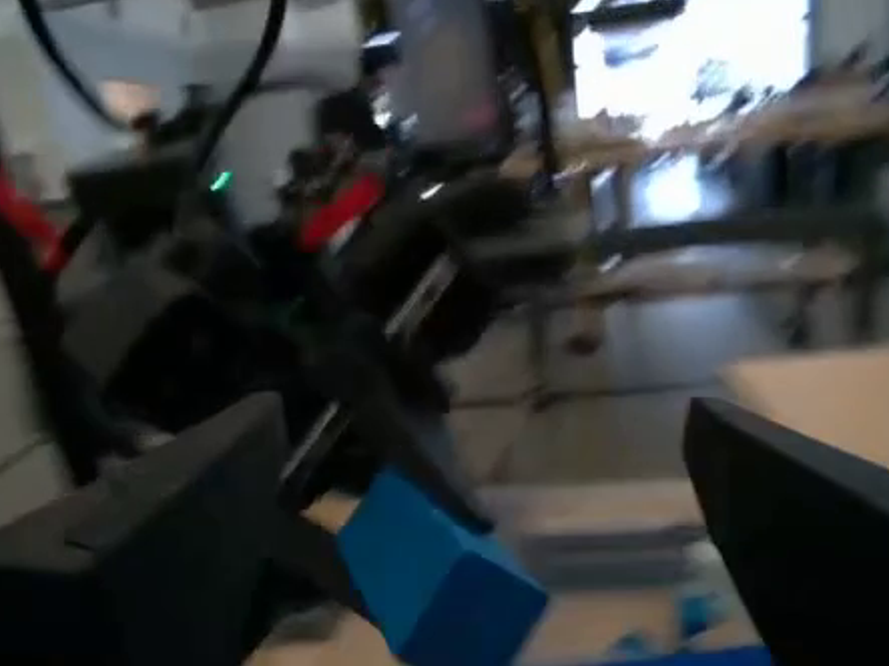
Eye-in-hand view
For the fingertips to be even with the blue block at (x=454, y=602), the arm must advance 1.0 in.
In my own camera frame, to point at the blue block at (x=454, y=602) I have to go down.
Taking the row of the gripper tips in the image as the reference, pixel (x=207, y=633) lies below it.
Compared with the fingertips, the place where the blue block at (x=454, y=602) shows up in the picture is lower.
